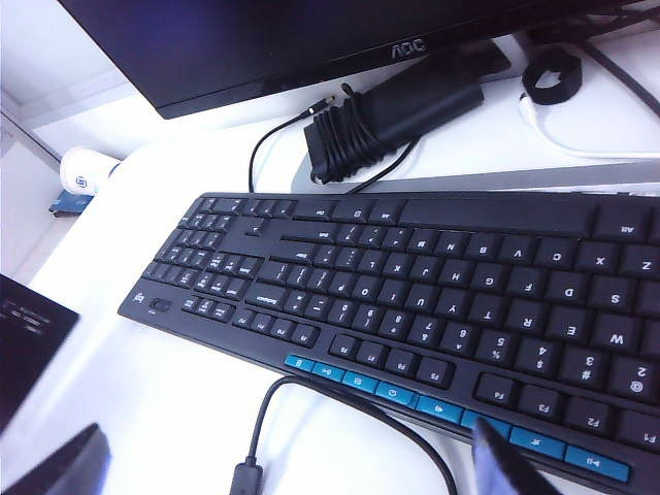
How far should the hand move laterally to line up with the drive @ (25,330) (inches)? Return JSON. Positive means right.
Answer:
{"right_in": -9.8}
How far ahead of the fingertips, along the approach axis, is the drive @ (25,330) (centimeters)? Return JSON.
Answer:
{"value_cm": 22.4}
